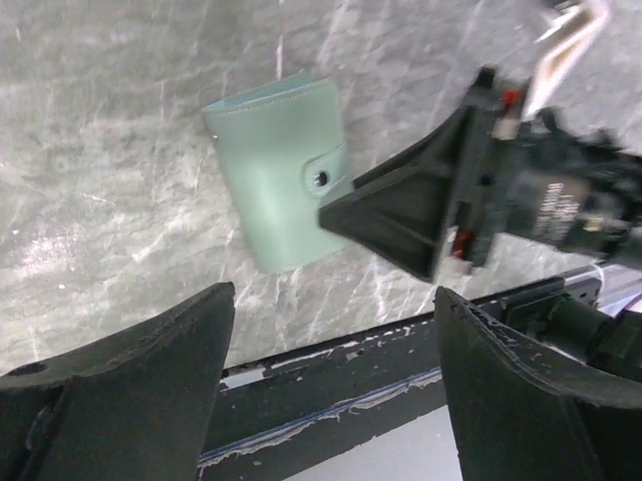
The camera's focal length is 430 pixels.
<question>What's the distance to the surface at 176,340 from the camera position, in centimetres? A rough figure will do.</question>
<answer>About 10 centimetres</answer>
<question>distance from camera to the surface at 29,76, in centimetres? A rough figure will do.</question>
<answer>About 21 centimetres</answer>
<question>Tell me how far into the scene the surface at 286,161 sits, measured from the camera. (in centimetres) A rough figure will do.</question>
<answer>About 26 centimetres</answer>
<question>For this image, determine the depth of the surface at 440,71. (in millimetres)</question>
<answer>About 319 millimetres</answer>
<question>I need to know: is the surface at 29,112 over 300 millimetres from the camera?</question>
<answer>No</answer>
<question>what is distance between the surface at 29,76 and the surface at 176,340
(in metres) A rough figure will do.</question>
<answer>About 0.17 metres</answer>
